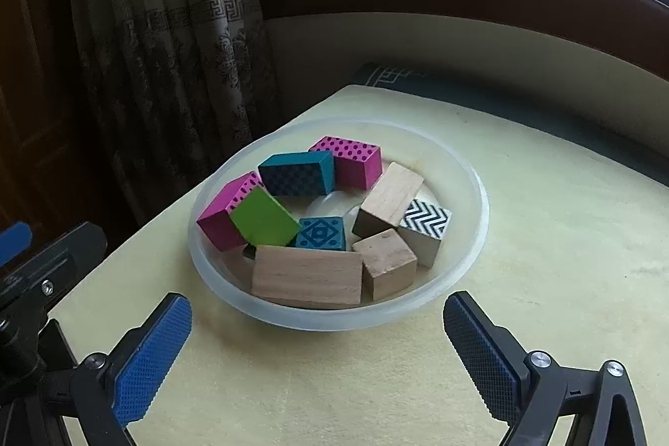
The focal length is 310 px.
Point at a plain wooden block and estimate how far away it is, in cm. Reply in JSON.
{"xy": [382, 209], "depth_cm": 18.8}
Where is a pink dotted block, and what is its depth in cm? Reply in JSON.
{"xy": [357, 162], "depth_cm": 22.8}
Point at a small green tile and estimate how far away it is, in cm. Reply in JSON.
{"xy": [260, 218], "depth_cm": 18.2}
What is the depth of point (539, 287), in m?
0.152
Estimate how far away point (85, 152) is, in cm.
65.6
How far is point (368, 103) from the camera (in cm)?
37.4
